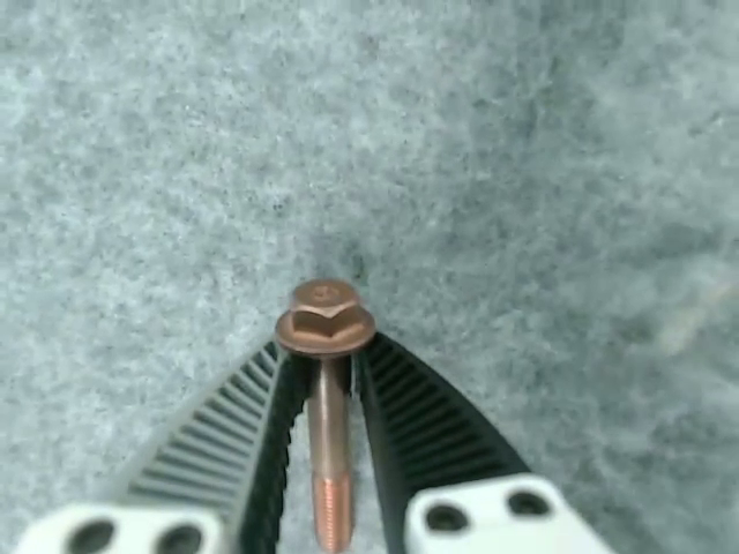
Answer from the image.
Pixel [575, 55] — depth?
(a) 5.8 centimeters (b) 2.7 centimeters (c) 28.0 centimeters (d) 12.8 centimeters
(d) 12.8 centimeters
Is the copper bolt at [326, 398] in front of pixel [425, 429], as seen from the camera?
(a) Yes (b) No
(b) No
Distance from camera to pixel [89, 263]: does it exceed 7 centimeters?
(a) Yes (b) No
(a) Yes
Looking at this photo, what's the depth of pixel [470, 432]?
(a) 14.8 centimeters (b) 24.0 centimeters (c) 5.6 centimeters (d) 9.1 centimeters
(d) 9.1 centimeters
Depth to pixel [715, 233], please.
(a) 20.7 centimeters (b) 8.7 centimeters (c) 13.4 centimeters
(c) 13.4 centimeters
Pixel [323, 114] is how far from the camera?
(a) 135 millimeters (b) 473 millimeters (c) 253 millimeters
(a) 135 millimeters
